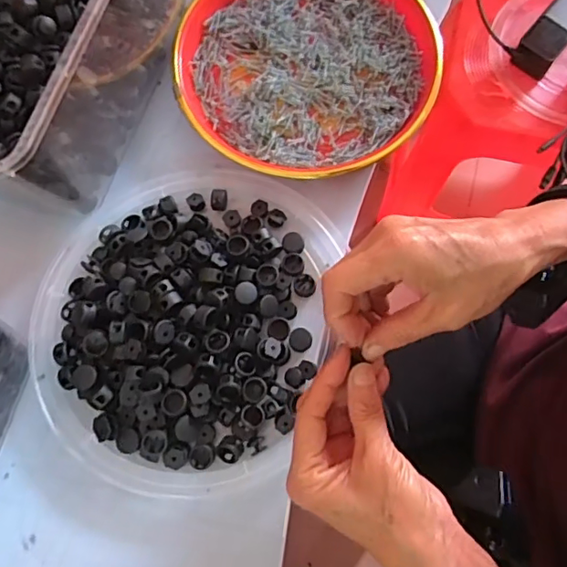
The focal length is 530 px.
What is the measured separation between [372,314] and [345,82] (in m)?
0.229

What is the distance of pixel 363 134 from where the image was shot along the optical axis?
0.434 meters

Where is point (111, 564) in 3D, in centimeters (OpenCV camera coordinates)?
(-11.1, 18.3, 37.4)

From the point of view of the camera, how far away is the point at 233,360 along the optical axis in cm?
37.8

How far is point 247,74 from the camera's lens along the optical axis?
45.9 centimetres

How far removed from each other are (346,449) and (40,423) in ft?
0.713

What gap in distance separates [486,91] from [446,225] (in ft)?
1.730

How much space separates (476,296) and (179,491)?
0.767 ft

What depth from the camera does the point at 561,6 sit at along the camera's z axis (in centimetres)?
67.9

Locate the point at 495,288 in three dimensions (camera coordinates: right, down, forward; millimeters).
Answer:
(113, 2, 275)

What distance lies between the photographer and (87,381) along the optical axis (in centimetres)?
38.9

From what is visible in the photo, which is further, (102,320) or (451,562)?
(102,320)

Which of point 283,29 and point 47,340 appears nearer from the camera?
point 47,340

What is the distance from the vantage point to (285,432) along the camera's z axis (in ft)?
1.243

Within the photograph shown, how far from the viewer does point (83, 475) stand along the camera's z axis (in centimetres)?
38.4

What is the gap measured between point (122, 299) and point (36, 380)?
0.262 feet

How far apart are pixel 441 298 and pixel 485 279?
0.025 m

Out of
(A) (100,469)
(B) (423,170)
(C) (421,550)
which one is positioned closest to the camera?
(C) (421,550)

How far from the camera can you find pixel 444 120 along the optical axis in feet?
2.299

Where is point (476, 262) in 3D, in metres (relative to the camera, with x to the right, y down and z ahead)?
(0.101, -0.011, 0.271)

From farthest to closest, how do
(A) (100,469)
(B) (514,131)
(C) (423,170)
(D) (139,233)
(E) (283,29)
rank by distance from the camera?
(C) (423,170)
(B) (514,131)
(E) (283,29)
(D) (139,233)
(A) (100,469)

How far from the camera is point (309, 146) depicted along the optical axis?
1.430 feet

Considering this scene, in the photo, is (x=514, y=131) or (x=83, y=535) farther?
(x=514, y=131)
